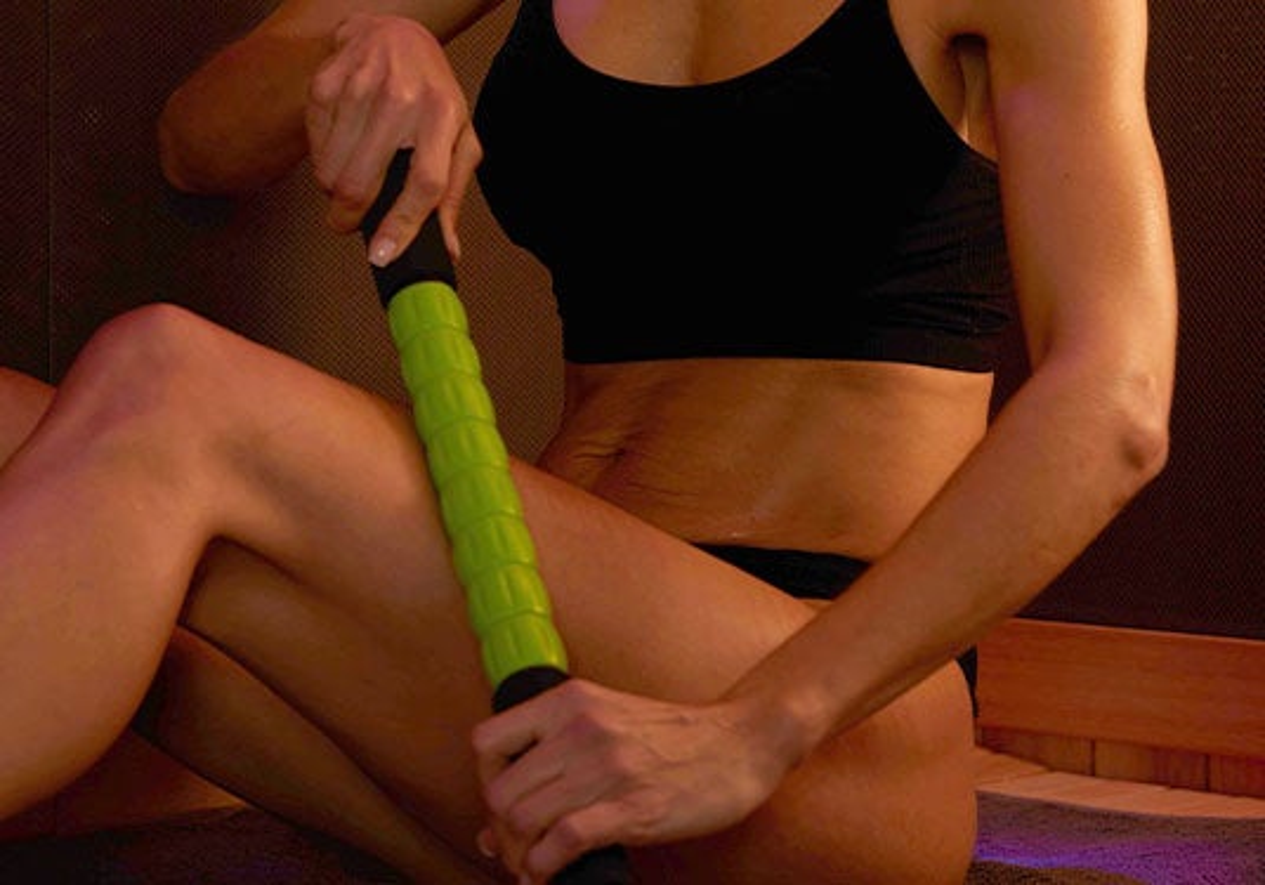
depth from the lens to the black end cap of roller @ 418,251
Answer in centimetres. 172.8 centimetres
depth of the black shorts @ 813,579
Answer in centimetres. 190.5 centimetres
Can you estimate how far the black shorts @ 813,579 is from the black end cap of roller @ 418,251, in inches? 14.1 inches
